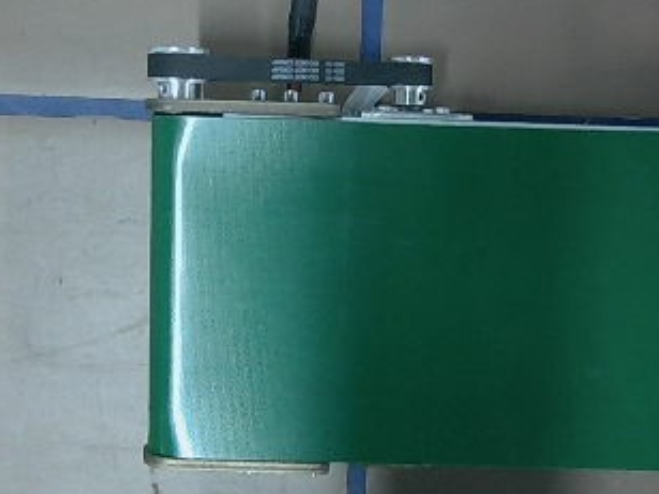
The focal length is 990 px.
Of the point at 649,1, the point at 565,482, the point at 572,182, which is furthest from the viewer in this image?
the point at 565,482

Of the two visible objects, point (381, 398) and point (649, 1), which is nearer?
point (381, 398)

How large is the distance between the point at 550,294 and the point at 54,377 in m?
0.252

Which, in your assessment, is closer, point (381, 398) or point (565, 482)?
point (381, 398)

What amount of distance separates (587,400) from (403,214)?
0.113m

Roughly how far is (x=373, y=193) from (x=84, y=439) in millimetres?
210

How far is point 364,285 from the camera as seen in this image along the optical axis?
420 millimetres

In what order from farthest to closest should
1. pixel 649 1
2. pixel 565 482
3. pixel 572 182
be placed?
1. pixel 565 482
2. pixel 649 1
3. pixel 572 182

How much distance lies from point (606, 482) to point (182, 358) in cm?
23.5

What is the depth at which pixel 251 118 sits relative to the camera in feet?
1.345

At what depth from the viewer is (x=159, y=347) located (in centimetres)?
42.6

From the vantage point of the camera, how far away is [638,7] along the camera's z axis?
0.477 meters

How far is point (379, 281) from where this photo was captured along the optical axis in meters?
0.420

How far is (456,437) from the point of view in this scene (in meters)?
0.429

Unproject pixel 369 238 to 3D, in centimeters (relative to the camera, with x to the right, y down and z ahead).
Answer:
(1.7, -0.4, 41.7)

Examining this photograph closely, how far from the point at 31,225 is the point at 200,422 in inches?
5.57

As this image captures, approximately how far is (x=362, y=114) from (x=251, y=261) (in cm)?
7.8

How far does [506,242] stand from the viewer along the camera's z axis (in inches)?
16.42

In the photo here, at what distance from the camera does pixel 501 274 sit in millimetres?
419

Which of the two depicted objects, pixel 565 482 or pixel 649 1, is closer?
pixel 649 1

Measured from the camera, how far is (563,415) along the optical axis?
42.7 centimetres

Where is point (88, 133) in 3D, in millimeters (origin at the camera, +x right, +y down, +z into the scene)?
(-118, -56, 486)

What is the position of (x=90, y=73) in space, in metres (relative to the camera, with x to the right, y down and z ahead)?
(-0.116, -0.084, 0.482)
